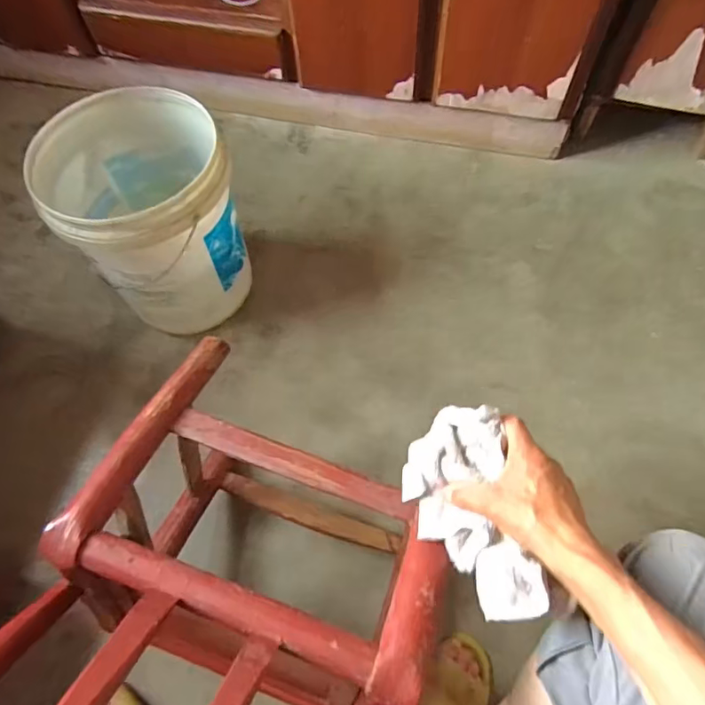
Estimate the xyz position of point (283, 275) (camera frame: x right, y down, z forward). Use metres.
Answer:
(-0.140, -0.156, 1.060)

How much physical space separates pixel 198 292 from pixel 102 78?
31.12 inches

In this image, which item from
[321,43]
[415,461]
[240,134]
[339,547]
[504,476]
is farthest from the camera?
[240,134]

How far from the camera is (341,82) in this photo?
3.621 ft

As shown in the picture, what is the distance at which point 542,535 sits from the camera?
16.17 inches

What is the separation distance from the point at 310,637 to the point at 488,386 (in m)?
0.58

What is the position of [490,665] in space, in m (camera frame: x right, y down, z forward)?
(0.191, 0.433, 0.720)

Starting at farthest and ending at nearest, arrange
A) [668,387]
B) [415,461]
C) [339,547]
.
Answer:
[668,387] → [339,547] → [415,461]

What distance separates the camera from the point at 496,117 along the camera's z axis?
3.600 feet

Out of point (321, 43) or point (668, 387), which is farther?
point (321, 43)

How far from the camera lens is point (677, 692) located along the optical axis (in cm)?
32.4

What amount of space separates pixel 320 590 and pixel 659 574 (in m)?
0.51

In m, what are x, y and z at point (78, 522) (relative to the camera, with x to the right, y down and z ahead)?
(-0.258, 0.160, 0.492)

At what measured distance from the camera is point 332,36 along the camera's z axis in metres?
1.05

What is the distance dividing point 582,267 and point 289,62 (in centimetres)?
73.7

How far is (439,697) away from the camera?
26.40 inches

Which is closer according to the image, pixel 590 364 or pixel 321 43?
pixel 590 364

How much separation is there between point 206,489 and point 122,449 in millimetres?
253

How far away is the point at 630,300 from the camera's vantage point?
3.317 ft

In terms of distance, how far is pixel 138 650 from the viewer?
0.41 m

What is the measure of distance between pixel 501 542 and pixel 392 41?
37.24 inches

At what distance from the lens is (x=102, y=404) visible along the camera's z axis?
93.7cm

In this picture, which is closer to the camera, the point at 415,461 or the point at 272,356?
the point at 415,461
